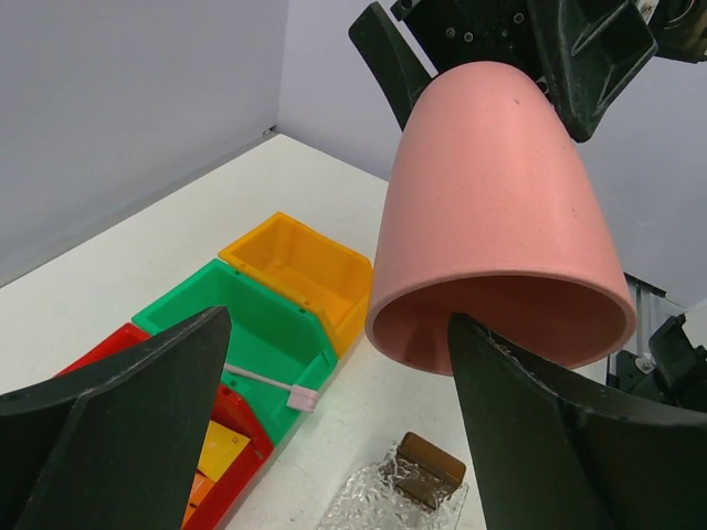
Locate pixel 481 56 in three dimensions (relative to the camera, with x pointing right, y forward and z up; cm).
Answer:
(6.8, 22.6, 11.2)

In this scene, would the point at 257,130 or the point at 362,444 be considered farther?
the point at 257,130

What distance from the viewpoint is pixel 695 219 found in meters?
0.684

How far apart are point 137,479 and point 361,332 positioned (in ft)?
1.593

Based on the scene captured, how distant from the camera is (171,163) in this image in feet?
2.383

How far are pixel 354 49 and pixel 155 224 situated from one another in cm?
47.4

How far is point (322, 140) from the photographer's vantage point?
92.6 centimetres

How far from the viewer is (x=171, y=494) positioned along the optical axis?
0.340 ft

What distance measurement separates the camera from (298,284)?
59.7 cm

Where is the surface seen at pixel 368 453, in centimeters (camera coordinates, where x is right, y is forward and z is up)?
(1.8, 45.1, -19.1)

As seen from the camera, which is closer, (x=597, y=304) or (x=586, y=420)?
(x=586, y=420)

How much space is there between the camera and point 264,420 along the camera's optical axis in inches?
15.64

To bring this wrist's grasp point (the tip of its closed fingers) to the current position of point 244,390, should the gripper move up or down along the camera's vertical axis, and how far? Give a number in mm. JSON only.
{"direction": "down", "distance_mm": 90}

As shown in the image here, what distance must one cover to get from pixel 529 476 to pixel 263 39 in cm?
86.3

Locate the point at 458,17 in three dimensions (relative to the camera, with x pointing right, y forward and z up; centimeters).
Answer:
(5.7, 22.6, 13.3)

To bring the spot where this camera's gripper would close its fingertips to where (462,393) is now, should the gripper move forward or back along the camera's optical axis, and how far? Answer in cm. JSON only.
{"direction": "back", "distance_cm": 2.2}

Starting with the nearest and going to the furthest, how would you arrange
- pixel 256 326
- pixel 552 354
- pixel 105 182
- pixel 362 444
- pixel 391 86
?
pixel 552 354 < pixel 391 86 < pixel 362 444 < pixel 256 326 < pixel 105 182

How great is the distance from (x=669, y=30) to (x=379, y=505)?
0.428 metres

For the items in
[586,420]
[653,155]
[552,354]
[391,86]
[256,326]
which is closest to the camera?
[586,420]

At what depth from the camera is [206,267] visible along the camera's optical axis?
0.490 m

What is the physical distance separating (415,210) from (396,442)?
0.397 metres

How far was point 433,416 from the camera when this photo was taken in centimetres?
49.8

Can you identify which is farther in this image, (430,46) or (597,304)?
(430,46)

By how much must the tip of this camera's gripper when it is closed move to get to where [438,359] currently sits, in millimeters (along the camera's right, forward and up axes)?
(36, 4, -15)

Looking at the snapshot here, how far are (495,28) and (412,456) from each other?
32.5 cm

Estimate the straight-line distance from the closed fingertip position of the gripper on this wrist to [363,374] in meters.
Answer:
0.387

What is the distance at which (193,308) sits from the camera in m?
0.491
